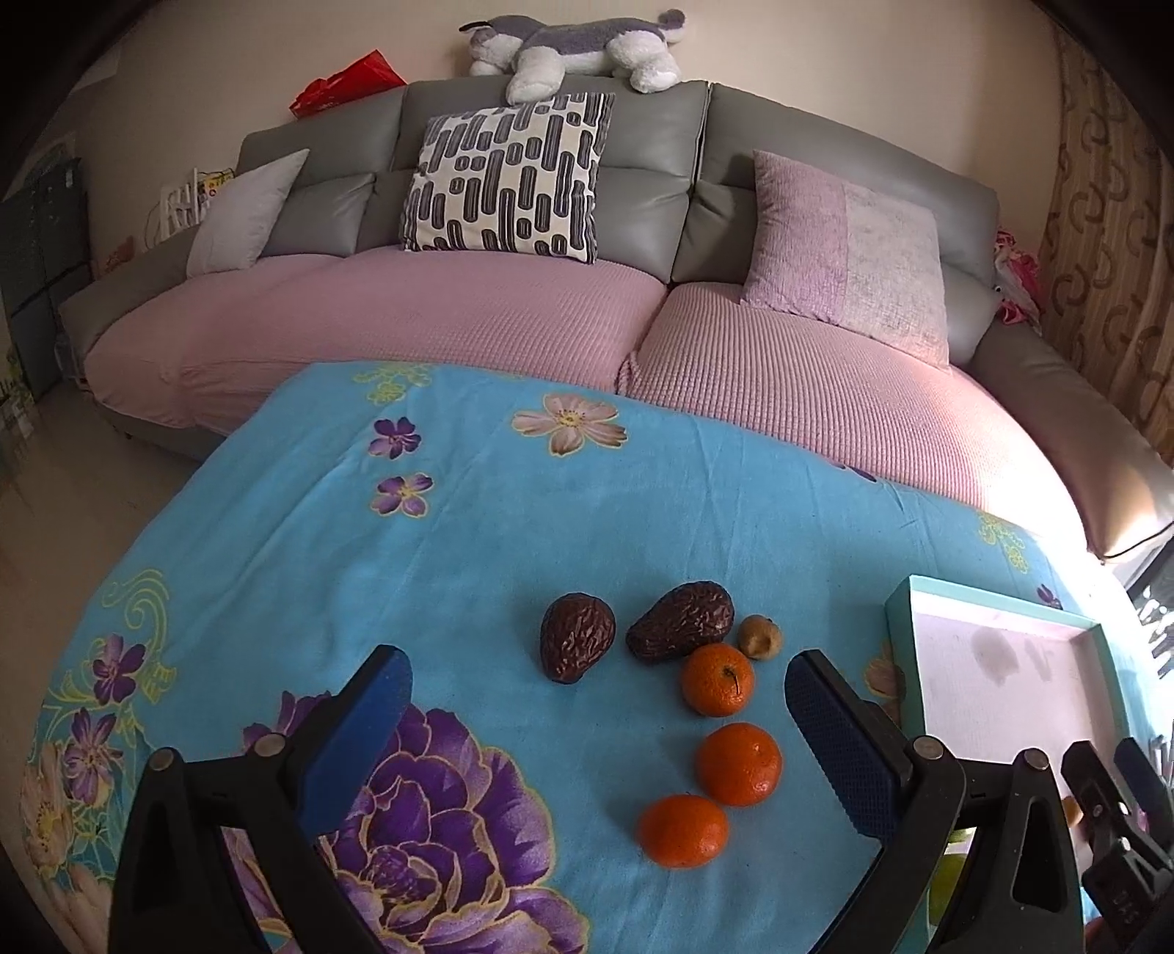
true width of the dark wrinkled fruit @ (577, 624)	0.04 meters
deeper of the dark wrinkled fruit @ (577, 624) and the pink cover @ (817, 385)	the pink cover
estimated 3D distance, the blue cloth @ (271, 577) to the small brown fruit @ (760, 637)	0.28 meters
